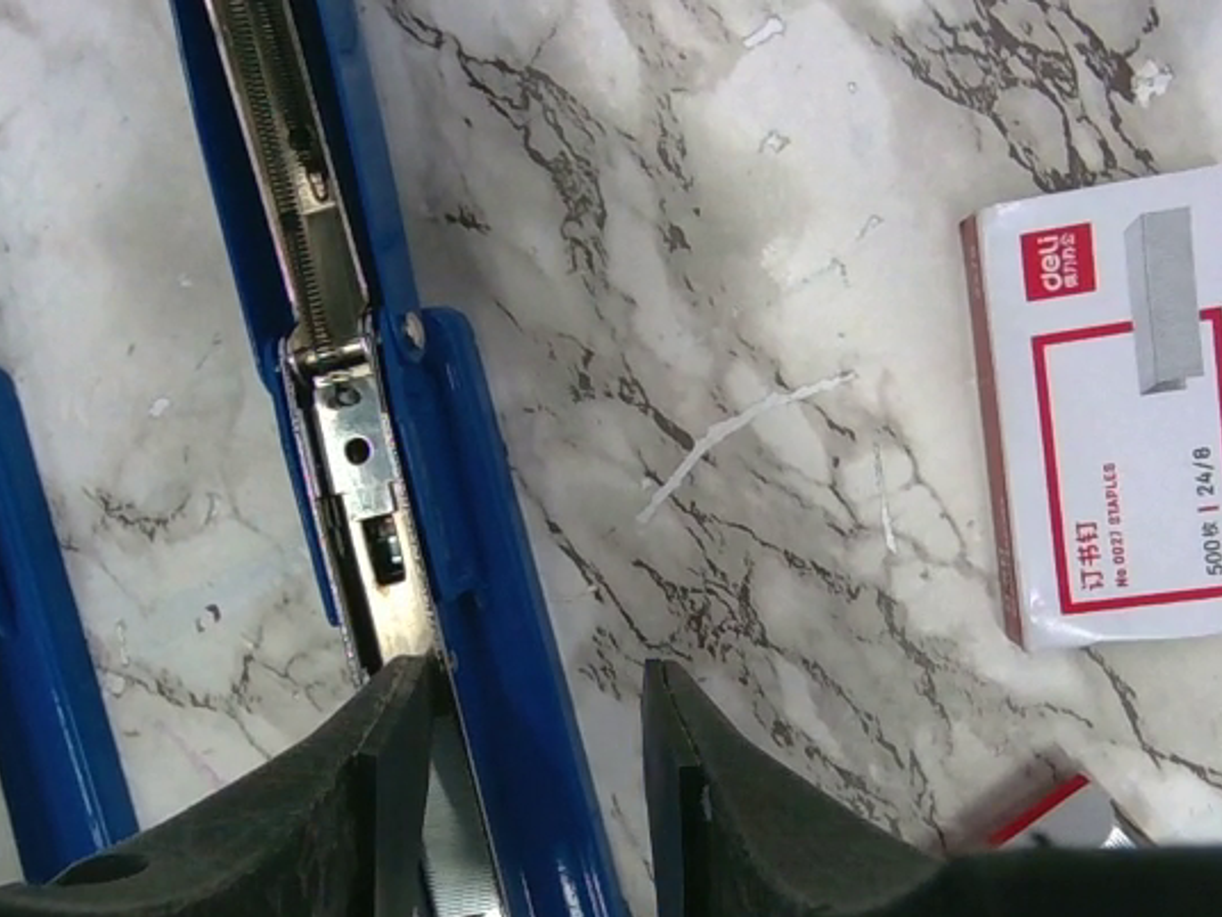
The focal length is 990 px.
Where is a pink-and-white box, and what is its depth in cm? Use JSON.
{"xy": [1118, 290], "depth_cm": 14.5}
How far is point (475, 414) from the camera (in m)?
0.166
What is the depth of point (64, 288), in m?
0.184
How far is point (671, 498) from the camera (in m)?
0.170
